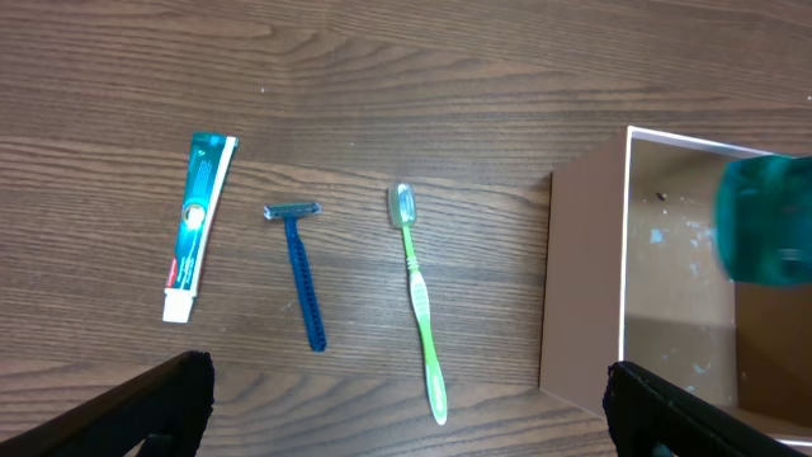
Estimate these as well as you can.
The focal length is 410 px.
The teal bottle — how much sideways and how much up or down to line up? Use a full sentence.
Along its own axes, the gripper should go toward the teal bottle by 17.8 centimetres right and 0.1 centimetres up.
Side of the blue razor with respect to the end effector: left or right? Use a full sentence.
To grasp the blue razor, the jaws have to slide left.
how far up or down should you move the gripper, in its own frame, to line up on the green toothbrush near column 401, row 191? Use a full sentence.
For the arm to point straight at the green toothbrush near column 401, row 191, its up/down shift in the gripper's frame is 4.1 centimetres down.
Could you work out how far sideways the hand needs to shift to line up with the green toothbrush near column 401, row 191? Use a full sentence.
To be in line with the green toothbrush, the fingertips should slide 0.4 centimetres left.
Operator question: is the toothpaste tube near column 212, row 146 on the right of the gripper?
no
